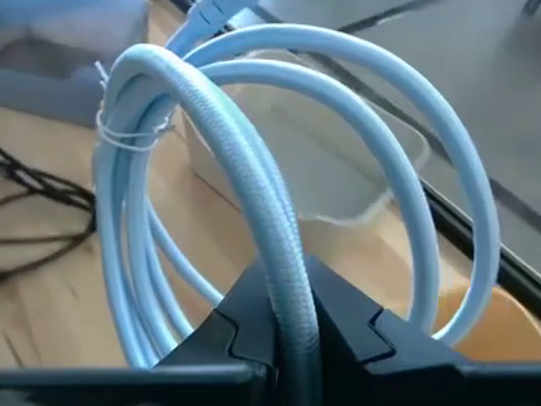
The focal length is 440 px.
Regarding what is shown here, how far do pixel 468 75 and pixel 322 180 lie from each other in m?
1.914

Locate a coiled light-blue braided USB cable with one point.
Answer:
(281, 206)

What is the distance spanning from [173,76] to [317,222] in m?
0.244

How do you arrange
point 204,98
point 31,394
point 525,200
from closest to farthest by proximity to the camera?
1. point 31,394
2. point 204,98
3. point 525,200

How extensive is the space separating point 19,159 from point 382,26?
215.1cm

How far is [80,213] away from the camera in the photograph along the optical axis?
386 millimetres

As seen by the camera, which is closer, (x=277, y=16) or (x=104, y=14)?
(x=104, y=14)

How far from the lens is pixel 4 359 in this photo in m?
0.302

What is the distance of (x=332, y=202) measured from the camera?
0.425m

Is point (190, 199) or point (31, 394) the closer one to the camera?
point (31, 394)

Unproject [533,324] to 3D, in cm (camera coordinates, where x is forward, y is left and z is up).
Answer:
(28.1, -16.6, -7.6)

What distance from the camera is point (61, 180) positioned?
1.322 ft

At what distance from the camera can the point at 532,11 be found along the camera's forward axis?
2489mm

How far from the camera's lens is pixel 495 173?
5.484 feet

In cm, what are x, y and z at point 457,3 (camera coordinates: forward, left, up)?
(246.9, -104.0, 111.0)

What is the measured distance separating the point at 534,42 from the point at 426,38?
593 mm

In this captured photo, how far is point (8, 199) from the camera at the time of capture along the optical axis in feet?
1.260

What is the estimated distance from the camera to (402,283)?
0.383m
